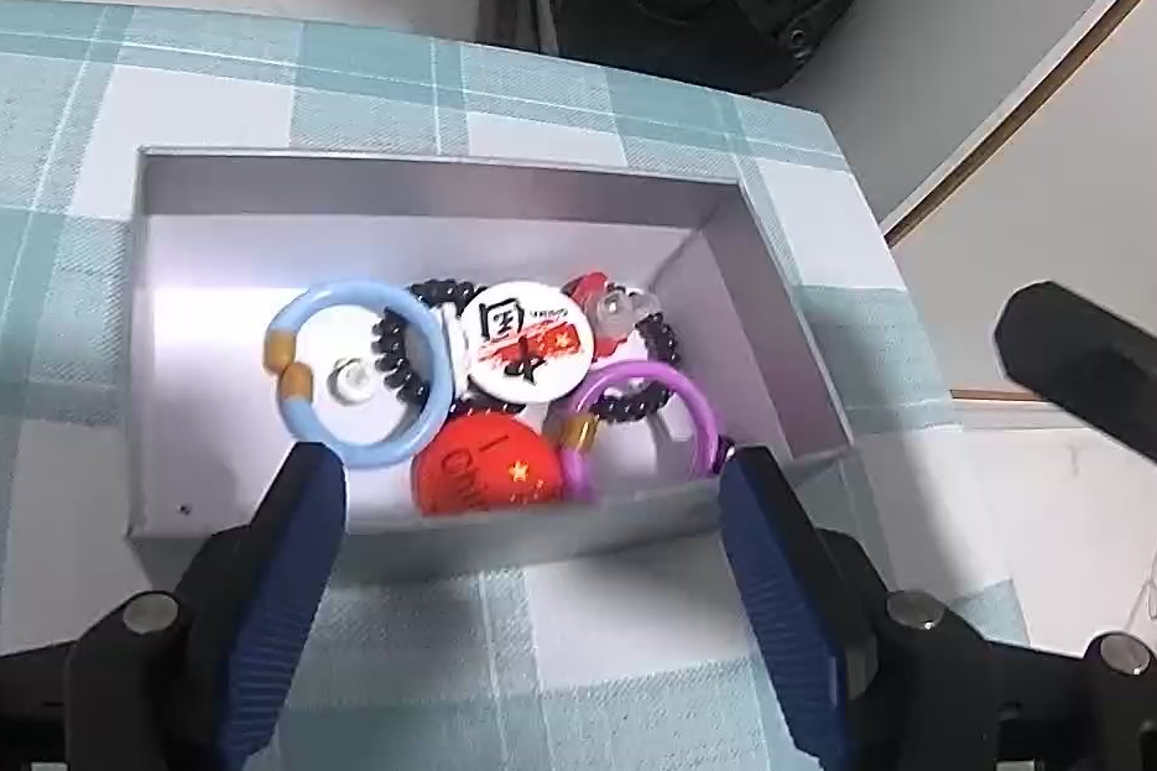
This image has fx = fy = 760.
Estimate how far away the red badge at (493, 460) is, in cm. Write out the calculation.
Real size: about 4.3 cm
Edges: (412, 469), (558, 453)
Apparent size = sqrt((558 - 412)^2 + (469 - 453)^2) = 147 px
Distance from the camera = focal length * real size / apparent size = 760 * 4.3 / 147 = 22.2 cm
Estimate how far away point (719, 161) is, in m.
0.348
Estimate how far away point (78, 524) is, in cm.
16.8
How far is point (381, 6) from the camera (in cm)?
99.9
